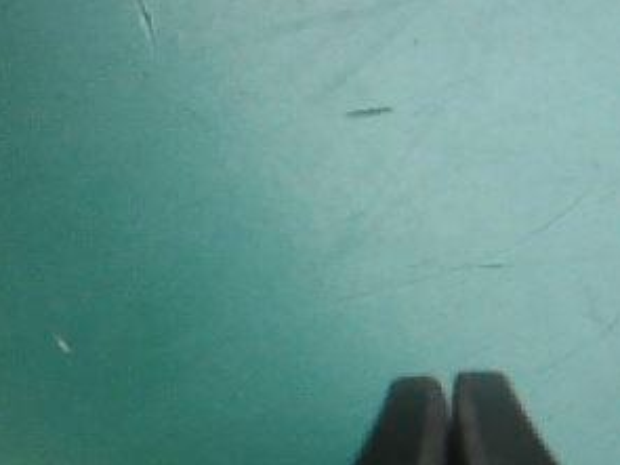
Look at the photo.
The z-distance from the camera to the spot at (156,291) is 0.214 m.
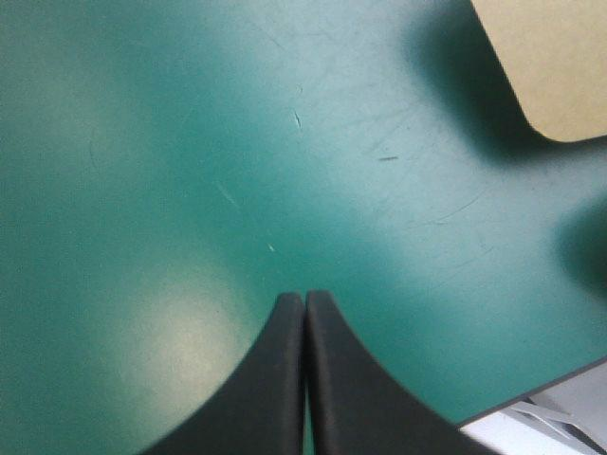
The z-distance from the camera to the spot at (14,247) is 0.265 m.
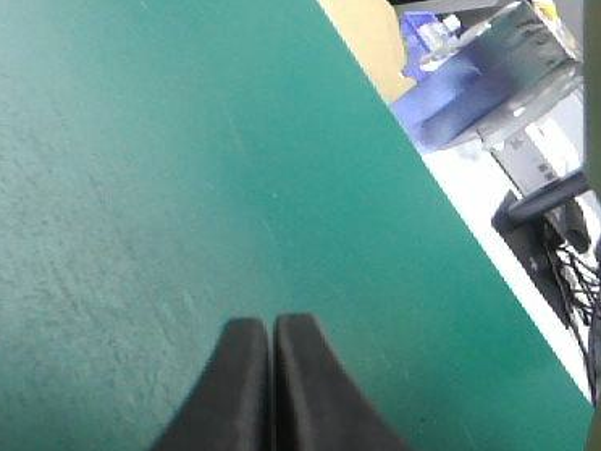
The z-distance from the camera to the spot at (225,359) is 0.102 m.
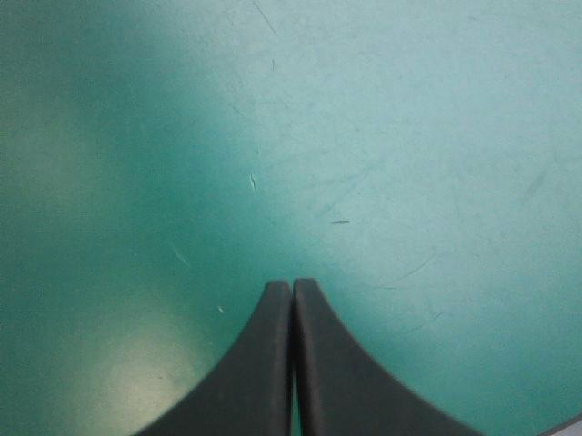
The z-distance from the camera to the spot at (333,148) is 0.243 m.
